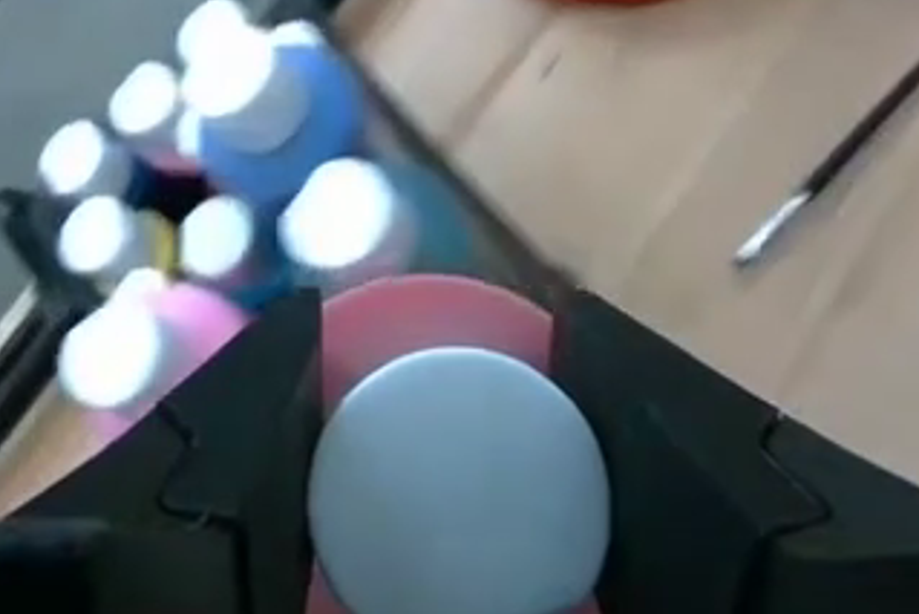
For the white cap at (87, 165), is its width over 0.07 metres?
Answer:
no
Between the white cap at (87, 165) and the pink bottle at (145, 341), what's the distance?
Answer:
~11.9 centimetres
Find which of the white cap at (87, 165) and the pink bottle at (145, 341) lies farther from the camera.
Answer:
the white cap
